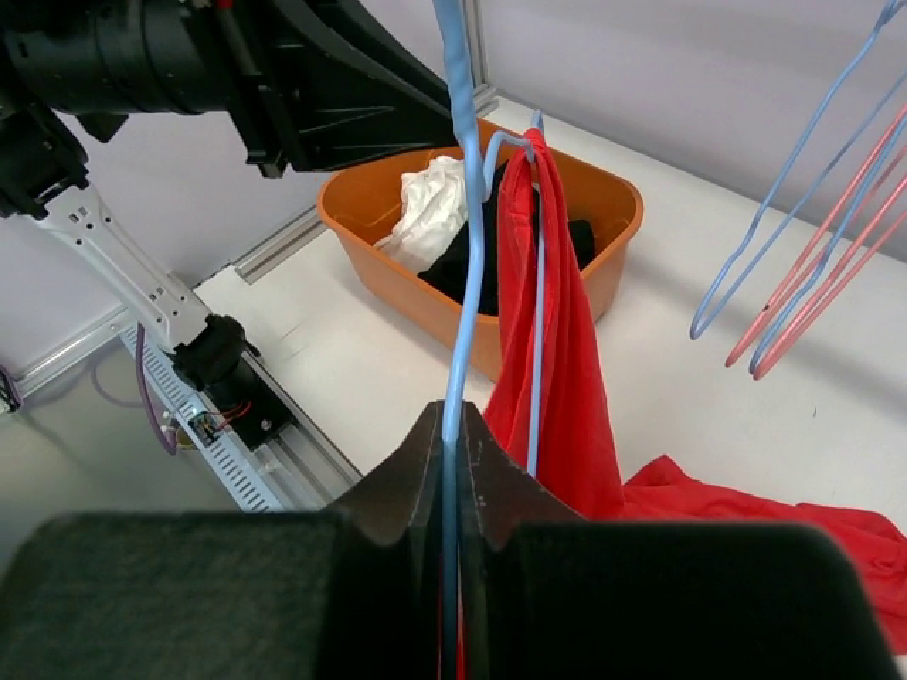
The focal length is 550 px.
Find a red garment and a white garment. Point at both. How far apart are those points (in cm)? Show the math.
Red garment: pixel (870, 548), depth ~ 52.9 cm
White garment: pixel (432, 194), depth ~ 72.5 cm
Gap across the image ~ 58.5 cm
Depth gap = 72.5 - 52.9 = 19.6 cm
Total distance = sqrt(gap across the image**2 + depth gap**2) = sqrt(58.5**2 + 19.6**2) = 61.7 cm
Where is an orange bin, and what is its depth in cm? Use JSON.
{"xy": [360, 206], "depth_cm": 80.9}
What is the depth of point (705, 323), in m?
0.710
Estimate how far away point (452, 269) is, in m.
0.674
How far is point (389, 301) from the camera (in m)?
0.783
